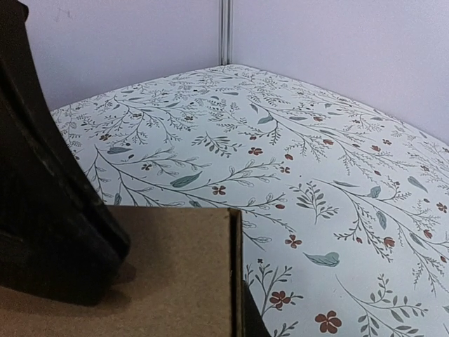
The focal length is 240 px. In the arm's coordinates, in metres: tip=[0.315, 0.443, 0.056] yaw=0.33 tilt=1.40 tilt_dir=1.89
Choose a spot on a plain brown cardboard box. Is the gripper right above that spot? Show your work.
Plain brown cardboard box: pixel (182, 274)
Where the gripper would land: (228, 290)
Error right in the picture ≈ -0.013 m
Error up in the picture ≈ -0.021 m (as if seen from straight overhead; perspective puts the point's pixel above the landing spot)
Picture right, in the arm's axes = (cos(yaw), sin(yaw)) = (cos(0.33), sin(0.33)) = (0.946, 0.324)
Picture up, in the arm's axes = (-sin(yaw), cos(yaw)) = (-0.324, 0.946)
Move = error right × picture right + error up × picture up = -0.013 × (0.946, 0.324) + (-0.021) × (-0.324, 0.946) = (-0.005, -0.024) m
New position = tip + move = (0.315, 0.443) + (-0.005, -0.024) = (0.310, 0.419) m
Distance to move = √((-0.005)² + (-0.024)²) = 0.025 m
Lined up (within 0.02 m)? 0.025 ≥ 0.02, so no
